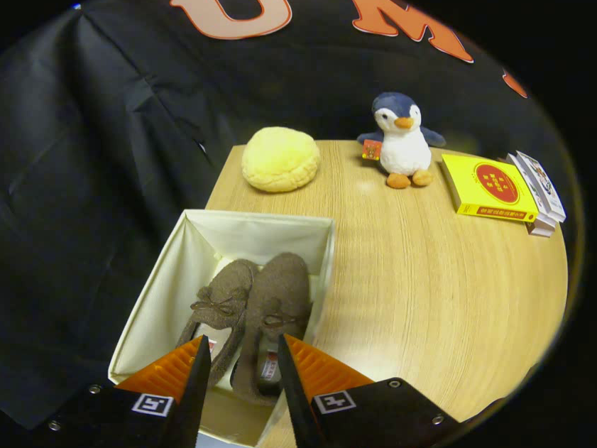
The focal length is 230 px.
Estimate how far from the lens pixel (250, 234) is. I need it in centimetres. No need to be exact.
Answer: Roughly 29 centimetres.
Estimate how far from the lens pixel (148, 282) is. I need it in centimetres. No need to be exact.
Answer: Roughly 22 centimetres.
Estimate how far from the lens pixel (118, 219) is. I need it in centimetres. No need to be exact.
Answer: Roughly 57 centimetres.
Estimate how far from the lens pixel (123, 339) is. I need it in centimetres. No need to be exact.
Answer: Roughly 17 centimetres.
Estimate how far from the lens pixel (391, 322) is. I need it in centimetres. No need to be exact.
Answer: Roughly 31 centimetres.
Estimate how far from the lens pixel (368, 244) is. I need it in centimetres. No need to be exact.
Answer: Roughly 40 centimetres.
